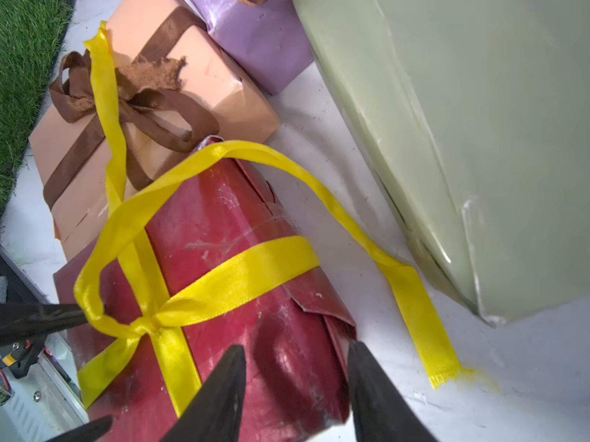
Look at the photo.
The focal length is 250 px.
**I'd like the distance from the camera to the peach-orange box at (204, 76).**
5.6 in

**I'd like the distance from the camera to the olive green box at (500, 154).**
3.6 in

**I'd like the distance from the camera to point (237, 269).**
4.4 in

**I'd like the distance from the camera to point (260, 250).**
4.4 in

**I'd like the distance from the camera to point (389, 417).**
2.4 in

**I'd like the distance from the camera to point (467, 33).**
3.9 in

